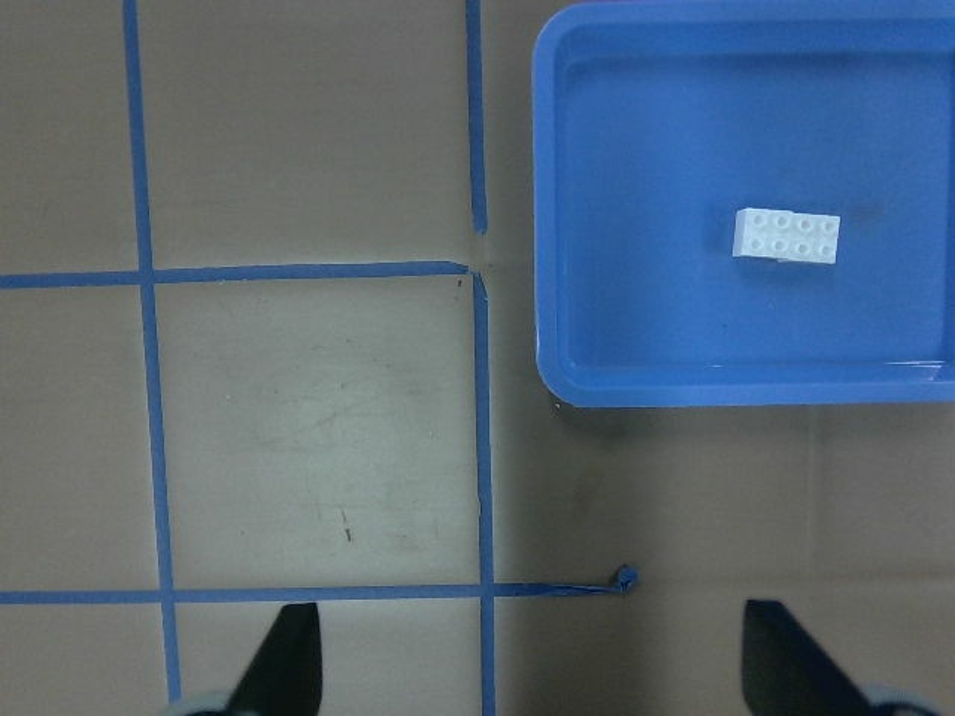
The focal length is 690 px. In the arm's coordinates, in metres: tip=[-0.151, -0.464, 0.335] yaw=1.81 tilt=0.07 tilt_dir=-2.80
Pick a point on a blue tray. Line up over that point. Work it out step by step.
Blue tray: at (684, 112)
Where the gripper would land: (505, 416)
Error right in the image ≈ 0.127 m
Error up in the image ≈ 0.213 m
Image right, in the arm's axes = (cos(yaw), sin(yaw)) = (cos(1.81), sin(1.81)) = (-0.237, 0.972)
Image up, in the arm's axes = (-sin(yaw), cos(yaw)) = (-0.972, -0.237)
Move = error right * image right + error up * image up = 0.127 * (-0.237, 0.972) + 0.213 * (-0.972, -0.237) = (-0.237, 0.073) m
New position = tip + move = (-0.151, -0.464) + (-0.237, 0.073) = (-0.388, -0.391) m
Length of the move = sqrt((-0.237)^2 + 0.073^2) = 0.248 m
Lined up before moving (within 0.02 m)? 0.248 >= 0.02, so no
